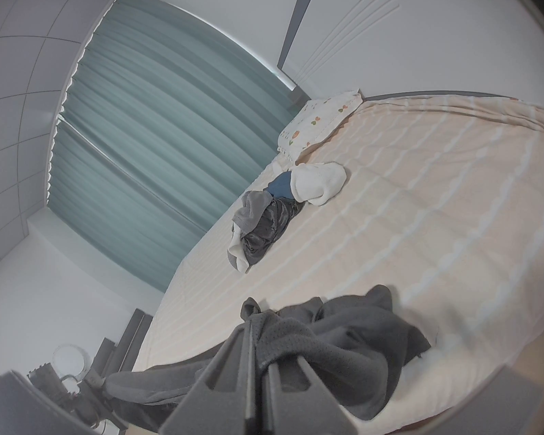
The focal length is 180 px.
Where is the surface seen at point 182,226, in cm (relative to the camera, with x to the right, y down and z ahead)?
(-107.7, 10.1, 198.0)

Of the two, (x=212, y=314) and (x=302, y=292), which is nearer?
(x=302, y=292)

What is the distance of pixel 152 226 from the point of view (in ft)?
6.403

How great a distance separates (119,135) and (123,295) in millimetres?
2270

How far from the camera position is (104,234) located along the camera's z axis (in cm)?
193.4

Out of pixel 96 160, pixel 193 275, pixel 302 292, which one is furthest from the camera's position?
pixel 96 160

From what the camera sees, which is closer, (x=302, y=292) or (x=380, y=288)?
(x=380, y=288)

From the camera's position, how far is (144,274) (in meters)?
2.342

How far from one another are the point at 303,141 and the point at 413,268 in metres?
0.688

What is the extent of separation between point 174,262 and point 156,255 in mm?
277

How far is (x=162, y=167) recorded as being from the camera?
163.3 cm

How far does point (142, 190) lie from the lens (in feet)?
5.635

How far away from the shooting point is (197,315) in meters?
0.597

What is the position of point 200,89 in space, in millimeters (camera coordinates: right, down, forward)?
(-614, -1178, 1334)

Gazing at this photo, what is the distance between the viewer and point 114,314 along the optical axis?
6.186 feet

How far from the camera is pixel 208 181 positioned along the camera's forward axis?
1762mm

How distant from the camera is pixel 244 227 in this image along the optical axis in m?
0.513

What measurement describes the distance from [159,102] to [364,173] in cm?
185.6

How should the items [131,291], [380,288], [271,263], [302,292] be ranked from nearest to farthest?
[380,288] < [302,292] < [271,263] < [131,291]

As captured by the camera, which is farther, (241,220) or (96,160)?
(96,160)

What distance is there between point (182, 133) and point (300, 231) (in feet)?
5.349

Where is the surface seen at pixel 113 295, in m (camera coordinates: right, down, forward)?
(-2.407, 1.157, 1.899)

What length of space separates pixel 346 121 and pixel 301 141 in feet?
0.714
